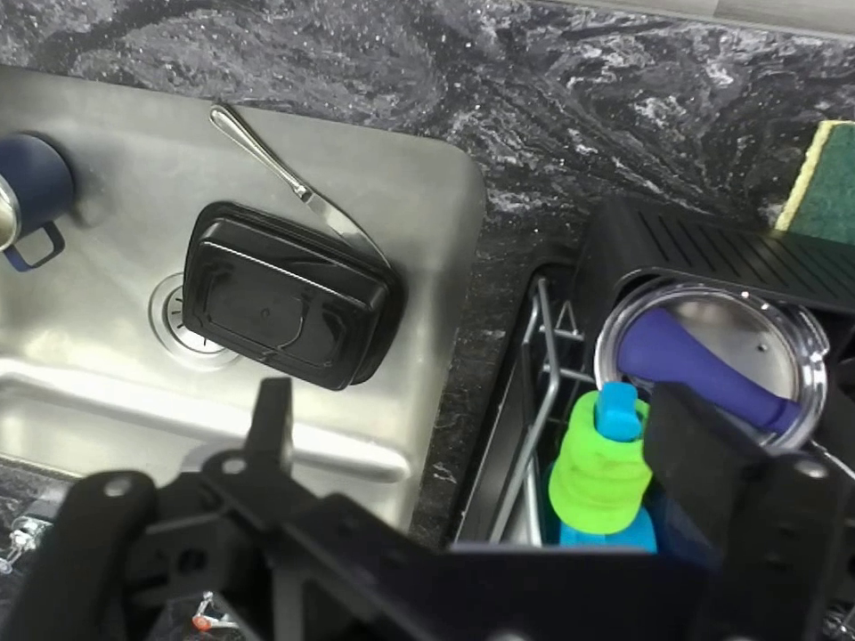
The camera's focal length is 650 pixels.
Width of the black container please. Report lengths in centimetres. About 14.8 centimetres.
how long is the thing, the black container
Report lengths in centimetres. About 22.0 centimetres.
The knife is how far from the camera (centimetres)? About 61.4 centimetres.
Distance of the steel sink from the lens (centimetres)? About 77.7 centimetres.
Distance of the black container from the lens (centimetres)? About 64.6 centimetres.
